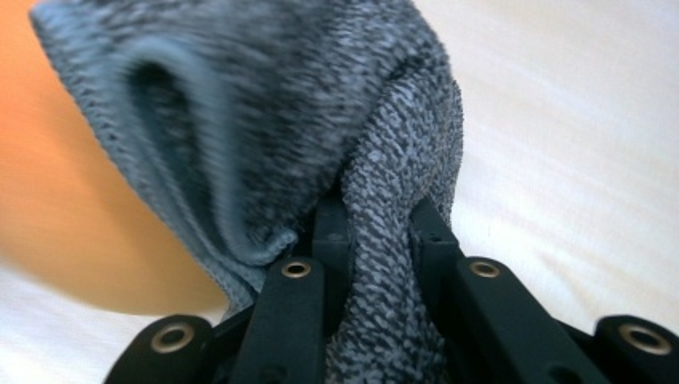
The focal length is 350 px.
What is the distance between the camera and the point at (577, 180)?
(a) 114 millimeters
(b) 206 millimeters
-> (b)
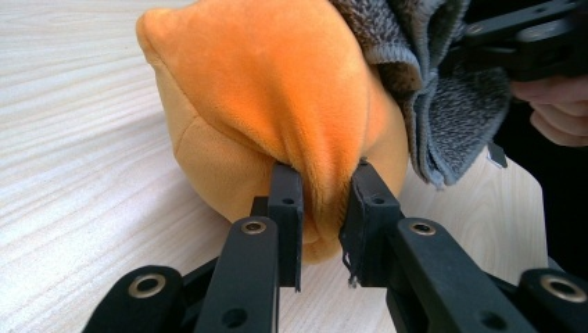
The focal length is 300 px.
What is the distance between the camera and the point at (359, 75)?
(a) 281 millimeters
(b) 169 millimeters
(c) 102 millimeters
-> (c)
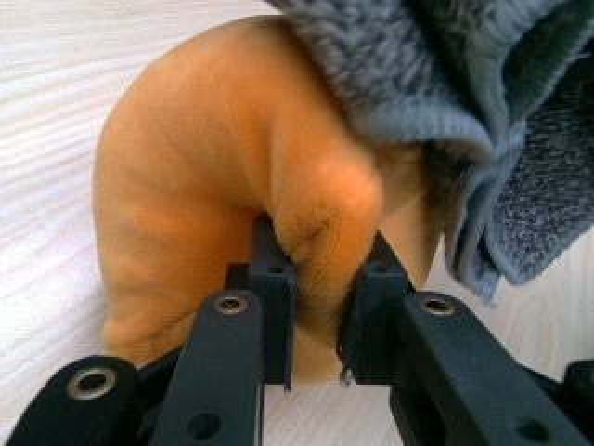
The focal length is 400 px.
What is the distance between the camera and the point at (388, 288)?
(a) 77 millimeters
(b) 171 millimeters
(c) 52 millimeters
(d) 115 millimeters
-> (a)
